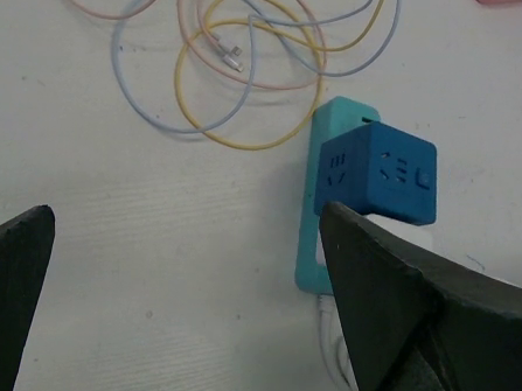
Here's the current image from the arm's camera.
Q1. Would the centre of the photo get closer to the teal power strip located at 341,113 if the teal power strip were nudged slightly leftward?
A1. yes

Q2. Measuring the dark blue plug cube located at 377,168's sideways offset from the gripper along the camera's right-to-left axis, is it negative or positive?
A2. negative

